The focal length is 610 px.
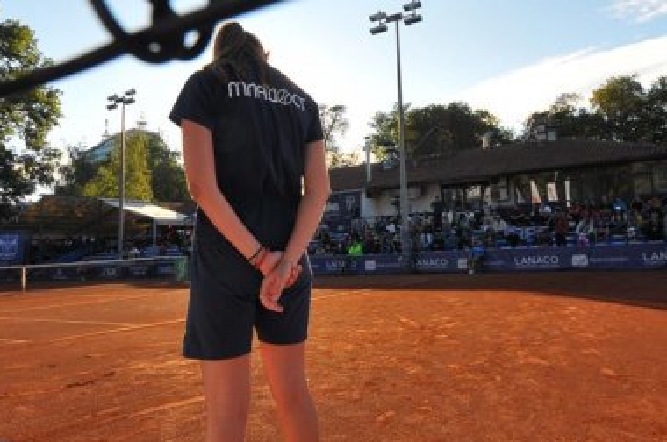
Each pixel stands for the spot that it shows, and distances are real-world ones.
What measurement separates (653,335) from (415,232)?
20.2 metres

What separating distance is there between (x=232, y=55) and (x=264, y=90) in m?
0.18

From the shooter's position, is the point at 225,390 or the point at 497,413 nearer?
the point at 225,390

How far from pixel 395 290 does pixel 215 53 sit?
43.9 ft

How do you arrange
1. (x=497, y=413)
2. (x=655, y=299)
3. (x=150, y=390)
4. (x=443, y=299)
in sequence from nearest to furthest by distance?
(x=497, y=413), (x=150, y=390), (x=655, y=299), (x=443, y=299)

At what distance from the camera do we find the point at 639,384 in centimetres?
487

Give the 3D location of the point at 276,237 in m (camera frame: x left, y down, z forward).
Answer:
(0.21, 0.06, 2.35)

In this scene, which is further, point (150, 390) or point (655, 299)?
point (655, 299)

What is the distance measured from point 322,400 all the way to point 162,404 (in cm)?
133

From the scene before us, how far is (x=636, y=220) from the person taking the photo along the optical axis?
2129cm

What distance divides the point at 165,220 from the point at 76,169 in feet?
120

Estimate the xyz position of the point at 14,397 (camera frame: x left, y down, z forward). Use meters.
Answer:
(2.80, 1.54, 5.78)

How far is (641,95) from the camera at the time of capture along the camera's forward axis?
50117 mm

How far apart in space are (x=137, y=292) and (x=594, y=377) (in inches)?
619

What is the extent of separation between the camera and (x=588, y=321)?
8268 mm

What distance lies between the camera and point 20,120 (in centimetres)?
3824

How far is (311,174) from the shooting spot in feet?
8.28

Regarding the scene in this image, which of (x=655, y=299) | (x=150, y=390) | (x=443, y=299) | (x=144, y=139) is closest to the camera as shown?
(x=150, y=390)

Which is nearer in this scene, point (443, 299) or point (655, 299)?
point (655, 299)

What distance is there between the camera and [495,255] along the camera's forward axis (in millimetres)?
19757

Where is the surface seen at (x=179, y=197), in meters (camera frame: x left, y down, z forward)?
(17.80, -2.92, 72.84)

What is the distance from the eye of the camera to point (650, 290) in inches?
458

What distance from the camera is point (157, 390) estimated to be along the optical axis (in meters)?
5.76
